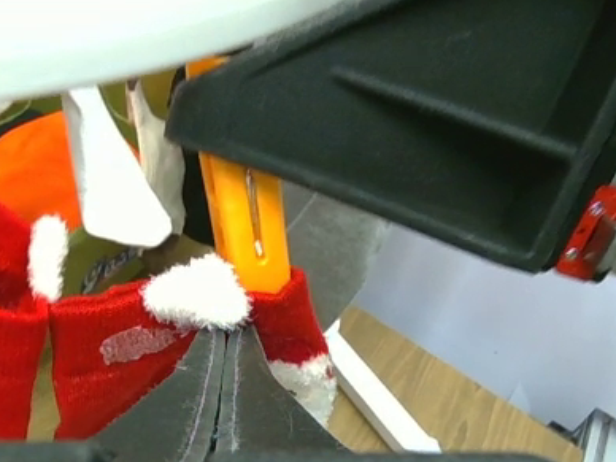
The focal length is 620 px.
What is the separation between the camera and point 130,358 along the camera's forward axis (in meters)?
0.141

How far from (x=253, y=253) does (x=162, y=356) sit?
0.033m

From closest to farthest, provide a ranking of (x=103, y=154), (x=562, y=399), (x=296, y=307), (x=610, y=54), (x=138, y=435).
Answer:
(x=138, y=435), (x=610, y=54), (x=296, y=307), (x=103, y=154), (x=562, y=399)

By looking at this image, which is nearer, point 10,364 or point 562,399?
point 10,364

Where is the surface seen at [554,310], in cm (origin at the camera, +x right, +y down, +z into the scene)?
(25.9, 8.4, 67.4)

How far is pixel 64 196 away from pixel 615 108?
0.509 m

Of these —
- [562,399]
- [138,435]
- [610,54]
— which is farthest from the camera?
[562,399]

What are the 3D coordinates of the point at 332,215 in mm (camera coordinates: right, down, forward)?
(15, -10, 406)

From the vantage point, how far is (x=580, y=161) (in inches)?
4.55

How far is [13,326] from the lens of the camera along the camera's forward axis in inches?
4.71

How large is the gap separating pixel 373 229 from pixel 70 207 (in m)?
0.275

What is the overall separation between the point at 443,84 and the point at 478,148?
0.015 meters

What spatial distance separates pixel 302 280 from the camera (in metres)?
0.146

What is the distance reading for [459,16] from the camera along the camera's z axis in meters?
0.120

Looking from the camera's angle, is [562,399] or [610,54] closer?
[610,54]

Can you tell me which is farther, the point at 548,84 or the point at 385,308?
the point at 385,308

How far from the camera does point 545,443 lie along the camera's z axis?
65.8 cm

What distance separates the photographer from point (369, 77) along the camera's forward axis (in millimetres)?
122

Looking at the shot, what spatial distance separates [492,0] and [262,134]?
0.162 ft

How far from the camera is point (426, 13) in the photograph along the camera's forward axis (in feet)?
0.391

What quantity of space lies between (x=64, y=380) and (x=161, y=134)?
1.246 feet

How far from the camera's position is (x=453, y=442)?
2.039 ft

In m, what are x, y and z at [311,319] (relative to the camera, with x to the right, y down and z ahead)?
(0.001, 0.022, 0.151)
